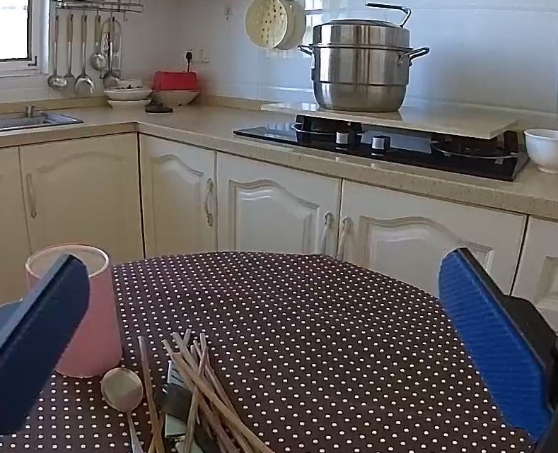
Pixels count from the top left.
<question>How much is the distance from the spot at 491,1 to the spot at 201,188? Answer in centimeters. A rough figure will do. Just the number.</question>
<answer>106</answer>
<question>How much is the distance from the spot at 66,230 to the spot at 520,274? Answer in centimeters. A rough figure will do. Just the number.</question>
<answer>125</answer>
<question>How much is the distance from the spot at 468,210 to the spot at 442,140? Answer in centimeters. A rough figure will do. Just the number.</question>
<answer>33</answer>
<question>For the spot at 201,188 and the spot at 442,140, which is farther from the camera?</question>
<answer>spot at 201,188</answer>
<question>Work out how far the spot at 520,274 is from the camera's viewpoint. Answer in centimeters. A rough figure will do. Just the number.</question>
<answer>74</answer>
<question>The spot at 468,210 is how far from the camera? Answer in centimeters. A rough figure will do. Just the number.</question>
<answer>78</answer>
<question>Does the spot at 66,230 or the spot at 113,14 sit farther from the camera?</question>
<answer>spot at 113,14</answer>
